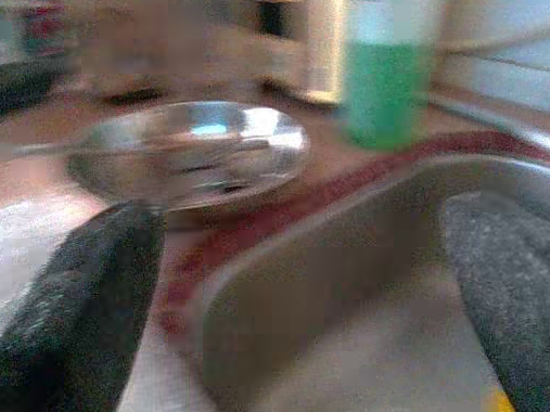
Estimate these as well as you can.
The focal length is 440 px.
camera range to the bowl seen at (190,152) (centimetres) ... 33.4
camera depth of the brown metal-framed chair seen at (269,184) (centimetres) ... not visible
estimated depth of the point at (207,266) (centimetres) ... 24.4
